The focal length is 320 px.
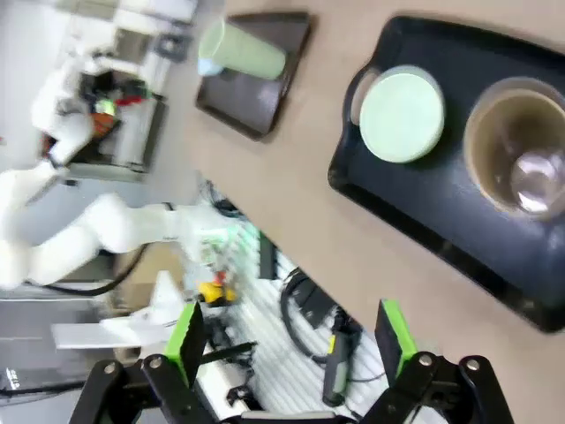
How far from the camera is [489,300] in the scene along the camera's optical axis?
319 millimetres

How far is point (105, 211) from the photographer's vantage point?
74.5 centimetres

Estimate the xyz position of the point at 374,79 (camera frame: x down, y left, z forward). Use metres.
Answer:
(-0.212, -0.134, 0.442)

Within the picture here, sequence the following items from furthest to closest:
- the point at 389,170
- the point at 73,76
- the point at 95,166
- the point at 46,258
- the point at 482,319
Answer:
the point at 95,166
the point at 46,258
the point at 73,76
the point at 389,170
the point at 482,319

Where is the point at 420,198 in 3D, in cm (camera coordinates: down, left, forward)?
(-2.8, -17.5, 39.2)

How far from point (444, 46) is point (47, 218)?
4.421 metres

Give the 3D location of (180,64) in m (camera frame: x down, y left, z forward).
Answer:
(-1.813, 1.243, 3.317)

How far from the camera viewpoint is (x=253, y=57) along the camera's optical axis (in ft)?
1.779

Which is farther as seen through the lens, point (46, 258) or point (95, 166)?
point (95, 166)

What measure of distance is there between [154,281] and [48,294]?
154.8 cm

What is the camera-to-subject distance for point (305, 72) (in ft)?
1.850

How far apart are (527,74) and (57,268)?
96.8 cm

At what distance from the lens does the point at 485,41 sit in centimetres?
30.8

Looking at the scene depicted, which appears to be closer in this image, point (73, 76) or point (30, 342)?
point (73, 76)

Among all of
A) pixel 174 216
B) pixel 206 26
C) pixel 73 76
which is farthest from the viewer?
pixel 206 26

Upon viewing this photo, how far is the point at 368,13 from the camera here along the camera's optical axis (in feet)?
1.480

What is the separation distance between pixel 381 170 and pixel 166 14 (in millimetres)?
3914

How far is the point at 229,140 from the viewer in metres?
0.747

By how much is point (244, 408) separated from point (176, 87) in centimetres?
343.0

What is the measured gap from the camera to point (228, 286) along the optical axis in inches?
38.06

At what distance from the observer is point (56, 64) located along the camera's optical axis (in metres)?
2.860

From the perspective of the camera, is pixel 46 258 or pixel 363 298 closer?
pixel 363 298

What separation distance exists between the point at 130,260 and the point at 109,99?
8.114 feet
